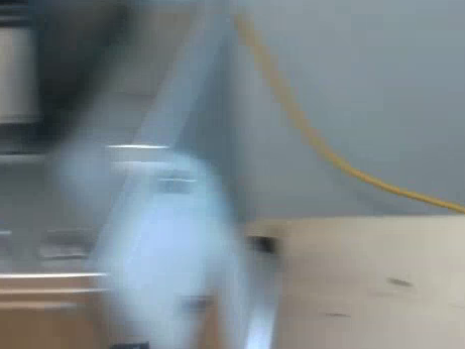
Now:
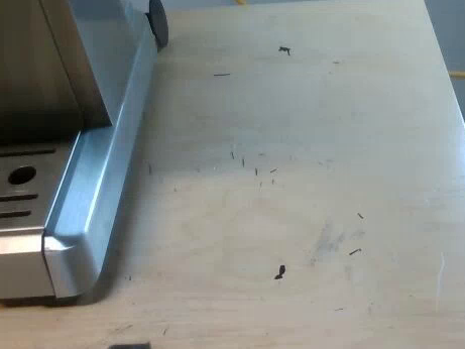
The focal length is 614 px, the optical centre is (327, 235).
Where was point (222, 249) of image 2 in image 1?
out of view
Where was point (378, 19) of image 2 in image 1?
out of view
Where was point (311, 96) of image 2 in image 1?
out of view
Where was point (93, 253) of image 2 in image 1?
out of view
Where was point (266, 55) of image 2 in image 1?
[382, 290]
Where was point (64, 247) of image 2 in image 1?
out of view
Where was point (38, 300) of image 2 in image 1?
out of view
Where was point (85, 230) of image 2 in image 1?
out of view
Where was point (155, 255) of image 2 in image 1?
out of view
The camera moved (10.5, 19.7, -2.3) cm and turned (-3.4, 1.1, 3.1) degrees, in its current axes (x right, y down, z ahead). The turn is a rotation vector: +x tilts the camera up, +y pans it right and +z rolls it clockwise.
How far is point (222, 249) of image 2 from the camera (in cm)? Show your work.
Match in image 1: out of view, so can't triangulate
Depth ≈ 44.8 cm
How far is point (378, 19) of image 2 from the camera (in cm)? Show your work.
Match in image 1: out of view, so can't triangulate
Depth ≈ 66.6 cm
